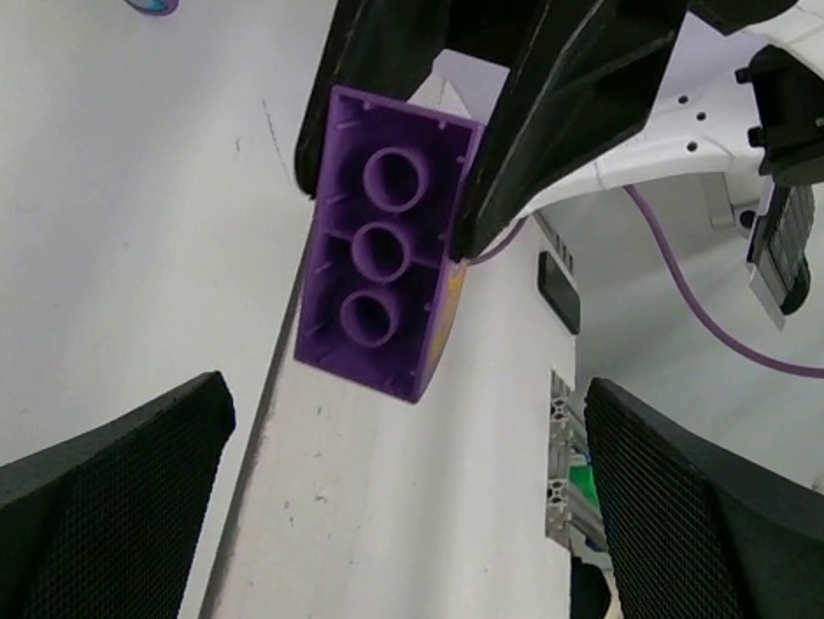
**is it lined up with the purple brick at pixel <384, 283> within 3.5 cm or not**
Yes.

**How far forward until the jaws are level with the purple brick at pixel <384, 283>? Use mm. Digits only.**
15

